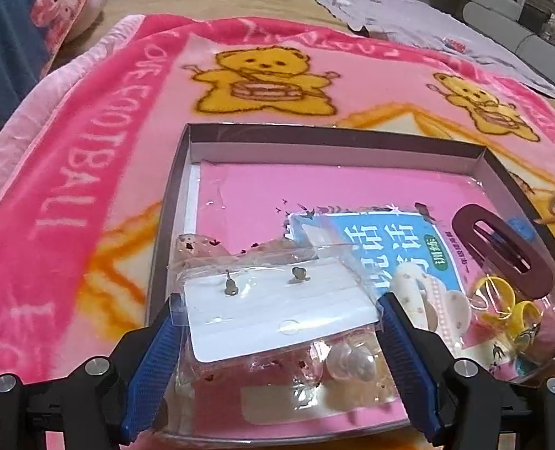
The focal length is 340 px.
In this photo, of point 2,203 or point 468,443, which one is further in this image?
point 2,203

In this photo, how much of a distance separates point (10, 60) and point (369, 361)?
40.2 cm

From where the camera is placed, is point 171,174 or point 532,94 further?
point 532,94

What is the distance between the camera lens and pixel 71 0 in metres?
0.293

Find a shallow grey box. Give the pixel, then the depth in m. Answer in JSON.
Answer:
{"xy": [192, 175], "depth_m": 0.271}

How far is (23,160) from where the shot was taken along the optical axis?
26.0 cm

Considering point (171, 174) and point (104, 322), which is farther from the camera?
point (171, 174)

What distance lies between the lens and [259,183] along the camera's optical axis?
10.78 inches

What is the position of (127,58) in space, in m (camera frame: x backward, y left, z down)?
(-0.397, 0.208, -0.230)

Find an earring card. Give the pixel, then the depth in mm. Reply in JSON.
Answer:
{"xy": [275, 313], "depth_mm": 110}

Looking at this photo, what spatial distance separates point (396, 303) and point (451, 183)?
0.829 ft

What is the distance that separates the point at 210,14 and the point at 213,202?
623 mm

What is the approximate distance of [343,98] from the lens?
0.397 m

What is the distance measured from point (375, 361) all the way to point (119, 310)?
14.7 cm

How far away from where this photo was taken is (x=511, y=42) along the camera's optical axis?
1460mm

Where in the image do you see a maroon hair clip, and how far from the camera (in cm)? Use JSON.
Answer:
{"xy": [504, 249], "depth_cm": 22.7}

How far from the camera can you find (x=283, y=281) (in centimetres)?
12.3

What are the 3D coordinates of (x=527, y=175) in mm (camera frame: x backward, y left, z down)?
(-355, -327, -63)

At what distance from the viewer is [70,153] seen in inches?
10.82

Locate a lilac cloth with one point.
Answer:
(419, 15)

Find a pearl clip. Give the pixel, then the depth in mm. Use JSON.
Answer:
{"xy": [350, 362], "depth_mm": 150}

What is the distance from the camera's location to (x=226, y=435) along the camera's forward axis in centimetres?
14.4
